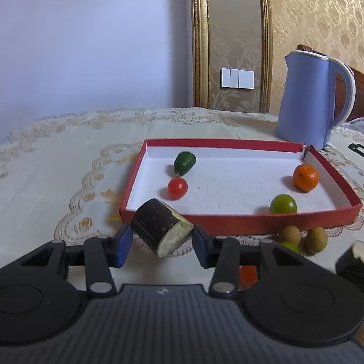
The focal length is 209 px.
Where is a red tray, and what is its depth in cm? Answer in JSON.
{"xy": [238, 222], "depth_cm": 19.9}
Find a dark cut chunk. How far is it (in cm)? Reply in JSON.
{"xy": [161, 231], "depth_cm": 13.2}
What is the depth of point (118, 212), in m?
0.251
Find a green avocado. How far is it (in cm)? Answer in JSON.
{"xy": [184, 162], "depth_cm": 30.5}
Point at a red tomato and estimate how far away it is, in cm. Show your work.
Pixel: (177, 187)
Endpoints: (177, 176), (177, 199)
Size in the image = 199 - 176 = 23 px
Physical size ≈ 3.0 cm
Distance from the camera = focal length · physical size / size in the image = 209 · 3.0 / 23 = 27.3 cm
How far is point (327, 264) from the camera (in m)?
0.160
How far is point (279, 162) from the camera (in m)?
0.347
